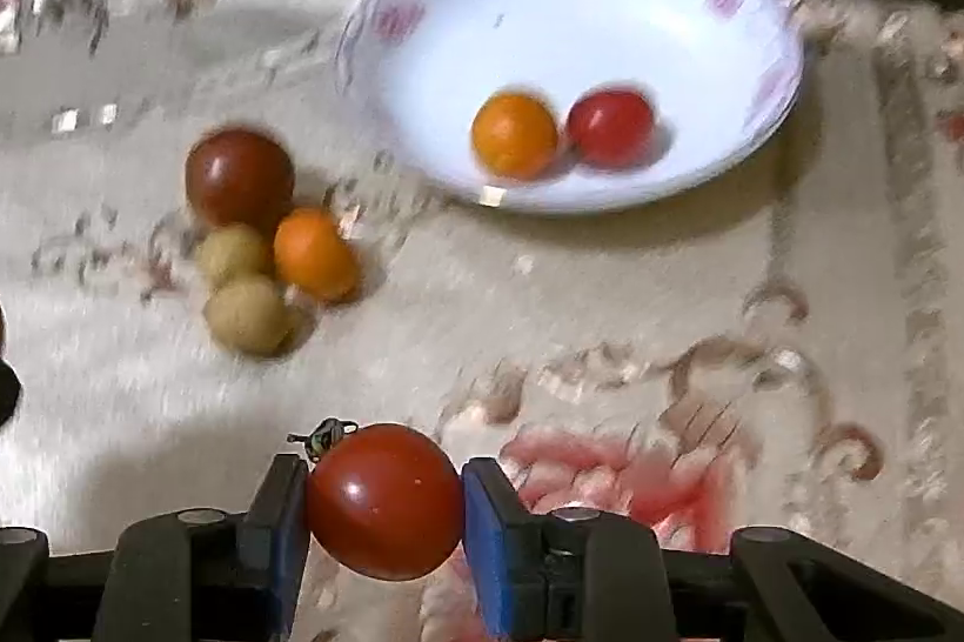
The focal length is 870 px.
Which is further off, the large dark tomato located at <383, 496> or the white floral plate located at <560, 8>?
white floral plate
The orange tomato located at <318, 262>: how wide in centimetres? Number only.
2.5
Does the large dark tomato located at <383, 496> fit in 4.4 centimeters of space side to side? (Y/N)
Y.
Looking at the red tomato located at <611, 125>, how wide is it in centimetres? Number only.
3.2
